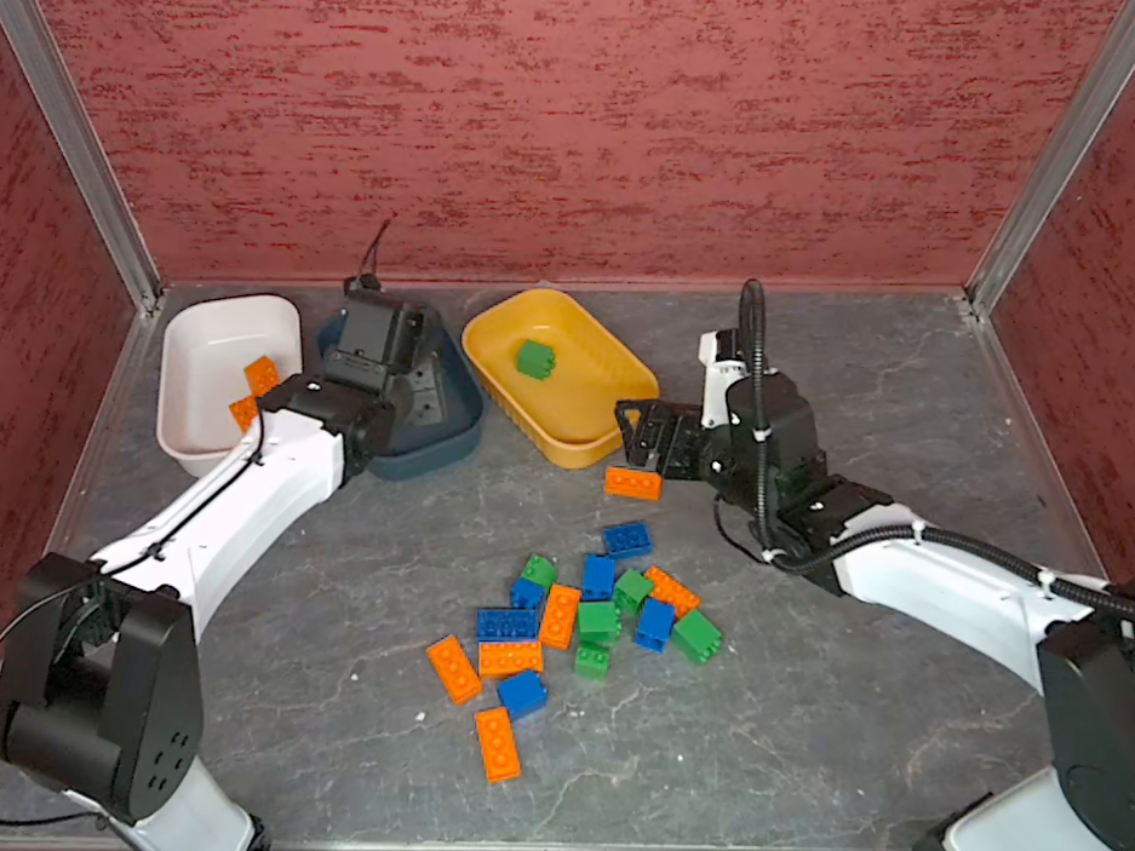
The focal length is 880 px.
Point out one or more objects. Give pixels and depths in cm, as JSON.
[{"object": "blue lego", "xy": [622, 540], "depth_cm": 97.5}, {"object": "green lego", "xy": [695, 632], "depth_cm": 89.9}, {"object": "orange lego upright", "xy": [562, 599], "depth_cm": 94.2}, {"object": "blue lego", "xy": [597, 575], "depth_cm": 94.8}, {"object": "blue lego long", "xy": [492, 625], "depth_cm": 91.8}, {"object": "blue lego", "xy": [526, 694], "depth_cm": 87.8}]
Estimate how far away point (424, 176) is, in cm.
111.9
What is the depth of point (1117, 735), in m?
0.447
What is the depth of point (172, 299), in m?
1.252
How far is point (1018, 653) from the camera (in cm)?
51.5
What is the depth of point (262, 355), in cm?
107.8
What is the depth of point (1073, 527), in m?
1.063
